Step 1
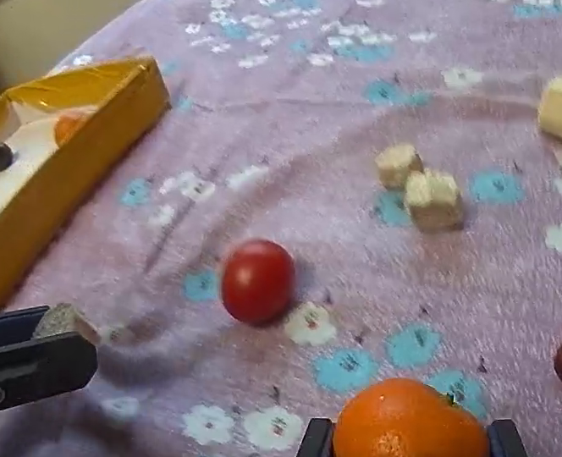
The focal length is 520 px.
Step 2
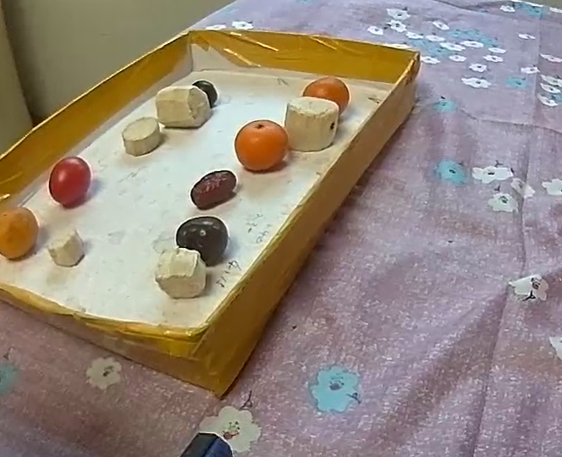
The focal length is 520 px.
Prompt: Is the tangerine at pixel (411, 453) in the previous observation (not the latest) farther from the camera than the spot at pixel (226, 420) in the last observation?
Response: No

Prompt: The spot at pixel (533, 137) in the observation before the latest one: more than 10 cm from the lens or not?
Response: Yes

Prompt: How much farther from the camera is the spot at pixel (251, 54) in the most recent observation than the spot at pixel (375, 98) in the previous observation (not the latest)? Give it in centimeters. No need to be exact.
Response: 16

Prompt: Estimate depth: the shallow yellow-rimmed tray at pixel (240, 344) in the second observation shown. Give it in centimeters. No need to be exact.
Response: 22

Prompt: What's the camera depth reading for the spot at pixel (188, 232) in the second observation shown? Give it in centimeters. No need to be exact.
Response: 27

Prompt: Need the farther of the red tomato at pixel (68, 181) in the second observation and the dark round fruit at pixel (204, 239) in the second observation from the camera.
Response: red tomato

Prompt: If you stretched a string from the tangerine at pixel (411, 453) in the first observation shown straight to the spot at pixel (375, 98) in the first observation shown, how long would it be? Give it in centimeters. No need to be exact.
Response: 25

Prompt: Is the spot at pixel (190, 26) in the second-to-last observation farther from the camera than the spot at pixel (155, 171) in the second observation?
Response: Yes

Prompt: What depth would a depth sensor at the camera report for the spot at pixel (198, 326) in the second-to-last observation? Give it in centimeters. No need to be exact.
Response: 22

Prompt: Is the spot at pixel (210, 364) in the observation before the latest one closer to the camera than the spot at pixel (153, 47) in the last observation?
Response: Yes

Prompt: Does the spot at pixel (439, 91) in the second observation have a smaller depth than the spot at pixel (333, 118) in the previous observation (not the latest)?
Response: No

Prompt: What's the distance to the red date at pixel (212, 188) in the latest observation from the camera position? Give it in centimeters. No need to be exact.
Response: 32

